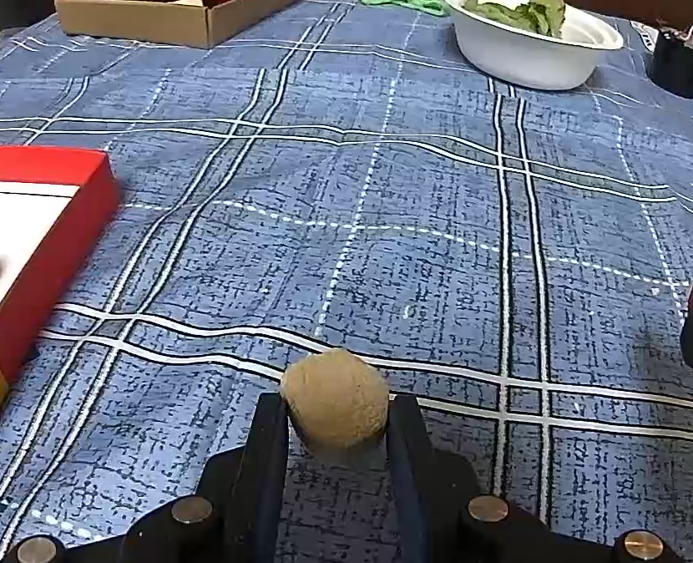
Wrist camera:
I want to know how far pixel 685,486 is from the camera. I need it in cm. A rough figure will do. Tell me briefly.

Judging by eye, pixel 685,486 is 14 cm from the camera.

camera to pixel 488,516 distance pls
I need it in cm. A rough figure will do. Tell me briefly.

Looking through the camera, pixel 488,516 is about 8 cm away.

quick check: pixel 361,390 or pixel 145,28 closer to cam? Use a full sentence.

Between pixel 361,390 and pixel 145,28, the one closer to the camera is pixel 361,390.

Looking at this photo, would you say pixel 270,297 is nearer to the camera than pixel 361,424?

no

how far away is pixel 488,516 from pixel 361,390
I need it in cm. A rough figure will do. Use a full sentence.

Pixel 488,516 lies at a distance from pixel 361,390 of about 5 cm.

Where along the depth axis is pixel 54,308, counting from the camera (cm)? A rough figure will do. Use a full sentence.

In this image, the depth of pixel 54,308 is roughly 18 cm.

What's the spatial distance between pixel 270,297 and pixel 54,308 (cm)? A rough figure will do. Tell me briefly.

Straight-line distance, pixel 270,297 to pixel 54,308: 9 cm.

